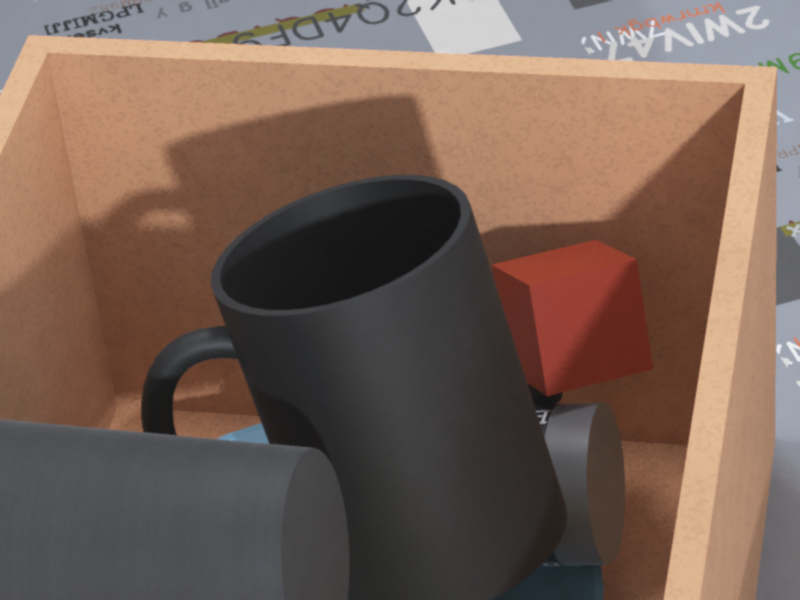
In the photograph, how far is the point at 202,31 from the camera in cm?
129.5

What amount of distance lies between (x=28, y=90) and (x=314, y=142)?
0.100 m

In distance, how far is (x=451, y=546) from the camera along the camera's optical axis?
0.874m

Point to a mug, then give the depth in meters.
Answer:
(388, 383), 0.846 meters

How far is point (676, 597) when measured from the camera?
2.550 ft

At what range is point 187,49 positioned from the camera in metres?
0.991

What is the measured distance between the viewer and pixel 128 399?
1101 millimetres

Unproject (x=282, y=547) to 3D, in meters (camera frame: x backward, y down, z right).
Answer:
(-0.796, 0.068, -0.032)

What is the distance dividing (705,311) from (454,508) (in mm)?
185

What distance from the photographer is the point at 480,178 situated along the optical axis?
99.7 cm

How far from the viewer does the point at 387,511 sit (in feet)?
2.845

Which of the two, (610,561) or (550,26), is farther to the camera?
(550,26)

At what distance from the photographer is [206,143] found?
101.0 cm

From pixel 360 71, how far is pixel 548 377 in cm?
12.3

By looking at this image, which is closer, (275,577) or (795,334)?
(275,577)

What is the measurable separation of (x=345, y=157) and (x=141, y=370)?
140 mm

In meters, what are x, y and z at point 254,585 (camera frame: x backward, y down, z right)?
(-0.796, 0.079, -0.040)

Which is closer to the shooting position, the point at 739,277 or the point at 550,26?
the point at 739,277
